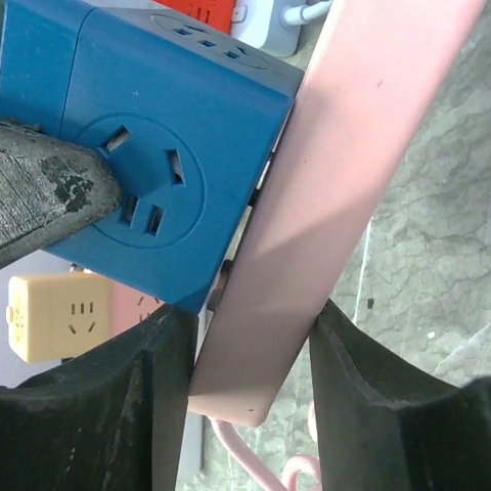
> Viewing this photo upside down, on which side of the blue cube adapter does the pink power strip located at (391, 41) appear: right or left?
left
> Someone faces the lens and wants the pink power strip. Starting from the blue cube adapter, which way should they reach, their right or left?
left
